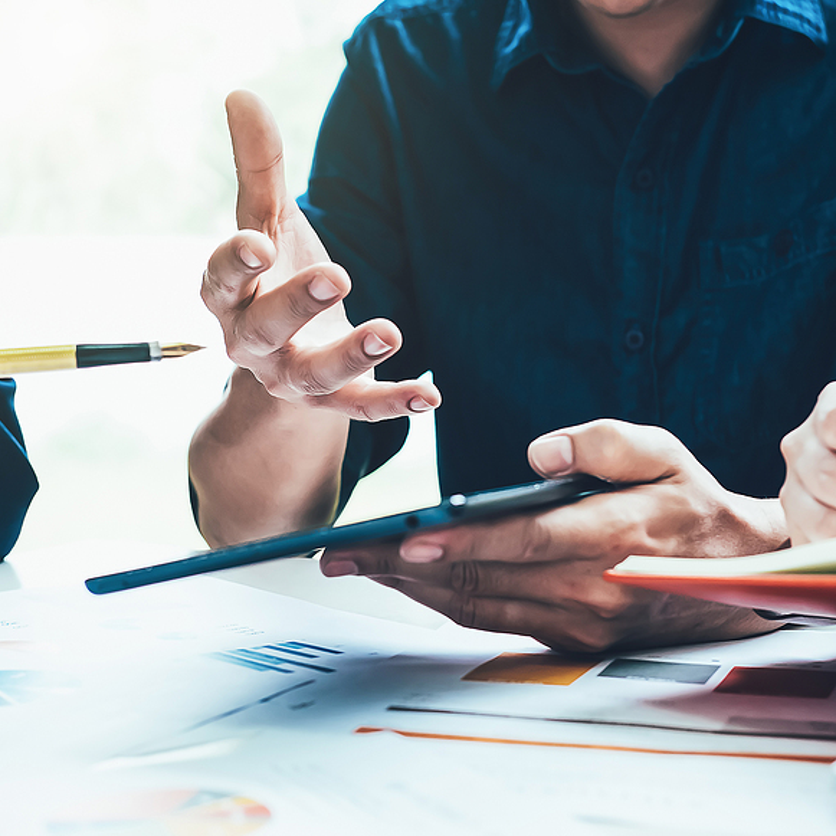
Question: camera to the orange notebook distance pls
(Unit: metres) Digits only.
Answer: 0.384

Question: Determine whether the tablet located at (361, 531) is positioned farther from the camera than pixel (638, 479). (Y/N)
Answer: N

Question: Report the point-to-point distance between the tablet located at (361, 531) and pixel (567, 582). (Unit: metres) Digits only.
Answer: 0.116

